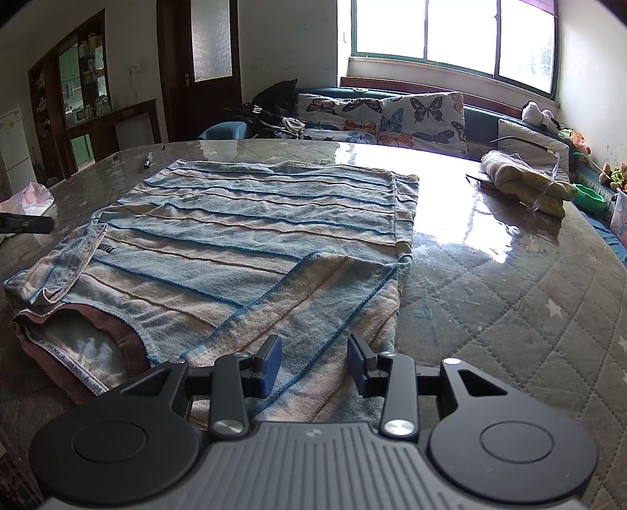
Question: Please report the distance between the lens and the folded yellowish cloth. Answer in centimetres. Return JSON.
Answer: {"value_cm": 34.3}

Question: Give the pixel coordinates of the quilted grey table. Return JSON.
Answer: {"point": [510, 314]}

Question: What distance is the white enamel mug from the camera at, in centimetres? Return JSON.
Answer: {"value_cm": null}

